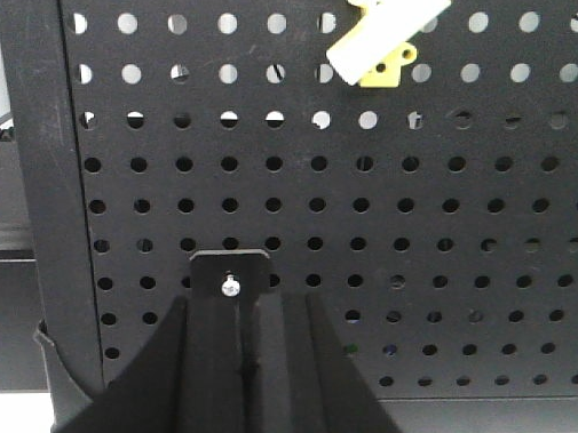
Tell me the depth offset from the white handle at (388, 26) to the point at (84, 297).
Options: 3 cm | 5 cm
5 cm

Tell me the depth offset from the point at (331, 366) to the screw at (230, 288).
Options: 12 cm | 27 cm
12 cm

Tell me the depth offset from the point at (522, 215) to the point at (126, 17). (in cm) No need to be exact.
-4 cm.

